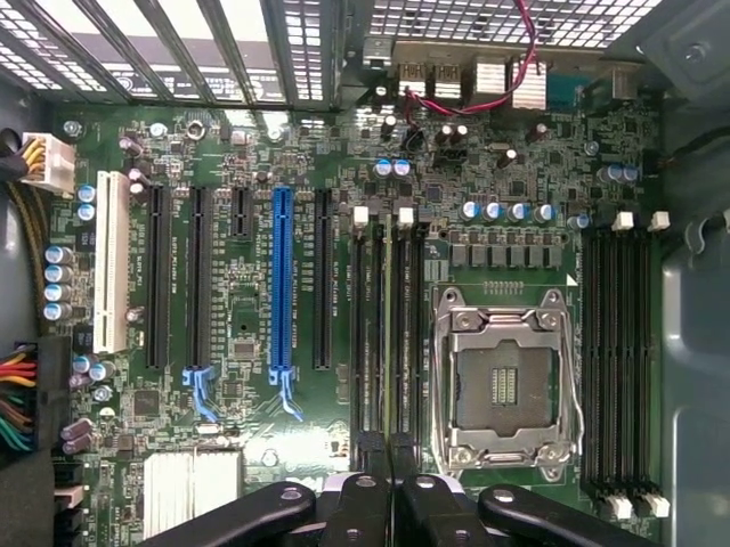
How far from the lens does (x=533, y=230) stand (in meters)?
0.243

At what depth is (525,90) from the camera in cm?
21.4

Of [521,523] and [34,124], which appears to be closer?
[521,523]

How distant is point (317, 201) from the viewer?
9.09 inches

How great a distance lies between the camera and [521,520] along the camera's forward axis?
86 millimetres

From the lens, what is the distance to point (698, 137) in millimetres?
223

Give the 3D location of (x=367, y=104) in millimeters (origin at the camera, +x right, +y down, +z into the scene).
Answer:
(2, -93, 237)

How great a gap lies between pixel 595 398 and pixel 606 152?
136 mm

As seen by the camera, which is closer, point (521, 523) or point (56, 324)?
point (521, 523)

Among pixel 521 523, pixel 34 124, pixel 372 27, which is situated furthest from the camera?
pixel 34 124

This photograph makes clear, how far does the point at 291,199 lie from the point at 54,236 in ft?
0.393

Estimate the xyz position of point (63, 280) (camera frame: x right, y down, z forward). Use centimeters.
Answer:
(-14.7, 0.1, 21.8)

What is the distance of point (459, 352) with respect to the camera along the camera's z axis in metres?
0.234

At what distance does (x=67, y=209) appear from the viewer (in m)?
0.223

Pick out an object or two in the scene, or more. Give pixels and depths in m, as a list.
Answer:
- empty processor socket (502, 383): 0.237 m

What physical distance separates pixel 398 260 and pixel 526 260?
0.068 m

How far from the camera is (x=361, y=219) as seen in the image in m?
0.217

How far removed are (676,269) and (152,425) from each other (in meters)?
0.289
